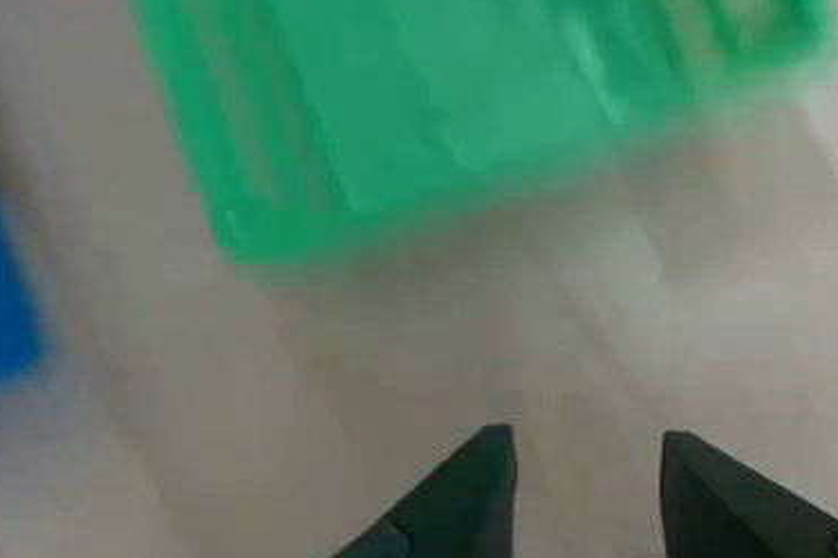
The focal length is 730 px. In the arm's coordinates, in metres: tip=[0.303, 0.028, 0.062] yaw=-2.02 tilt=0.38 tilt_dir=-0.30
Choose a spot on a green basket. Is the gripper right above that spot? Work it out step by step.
Green basket: at (404, 61)
Going straight down, the gripper lands at: (586, 406)
Offset right in the picture ≈ -0.046 m
Offset up in the picture ≈ 0.086 m
Picture right, in the arm's axes = (cos(yaw), sin(yaw)) = (cos(-2.02), sin(-2.02)) = (-0.434, -0.901)
Picture up, in the arm's axes = (-sin(yaw), cos(yaw)) = (0.901, -0.434)
Move = offset right × picture right + offset up × picture up = -0.046 × (-0.434, -0.901) + 0.086 × (0.901, -0.434) = (0.097, 0.004) m
New position = tip + move = (0.303, 0.028) + (0.097, 0.004) = (0.400, 0.032) m
Length of the move = √(0.097² + 0.004²) = 0.097 m
Lined up (within 0.02 m)? 0.097 ≥ 0.02, so no
